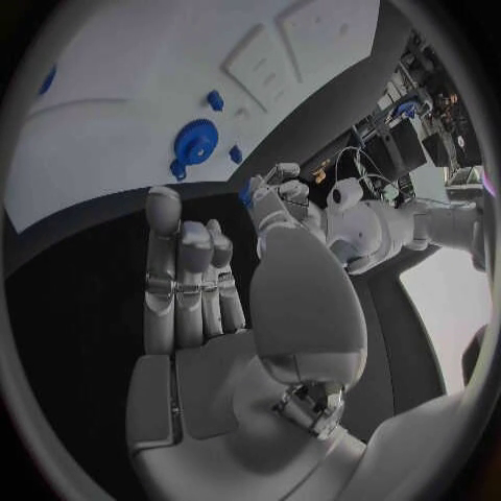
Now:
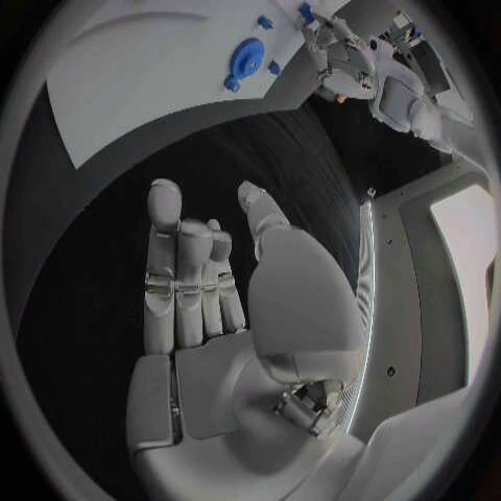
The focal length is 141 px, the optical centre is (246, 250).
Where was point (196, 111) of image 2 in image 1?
[141, 191]
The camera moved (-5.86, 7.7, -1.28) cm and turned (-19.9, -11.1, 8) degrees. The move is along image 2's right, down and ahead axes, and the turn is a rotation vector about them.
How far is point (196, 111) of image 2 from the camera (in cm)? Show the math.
In image 1: (141, 191)
Lens distortion: too large to triangulate
Depth: about 18.8 cm
